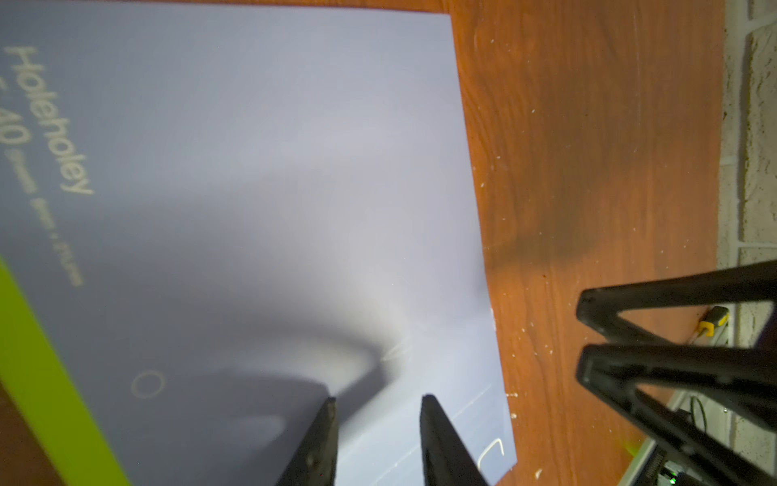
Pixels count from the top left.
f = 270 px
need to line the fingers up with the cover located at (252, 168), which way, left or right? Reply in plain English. left
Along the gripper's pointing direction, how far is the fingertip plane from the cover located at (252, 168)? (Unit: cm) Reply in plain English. About 2.1 cm along the axis.
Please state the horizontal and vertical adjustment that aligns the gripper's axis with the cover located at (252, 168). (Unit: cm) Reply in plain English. Move 4.0 cm to the left and 7.1 cm up.
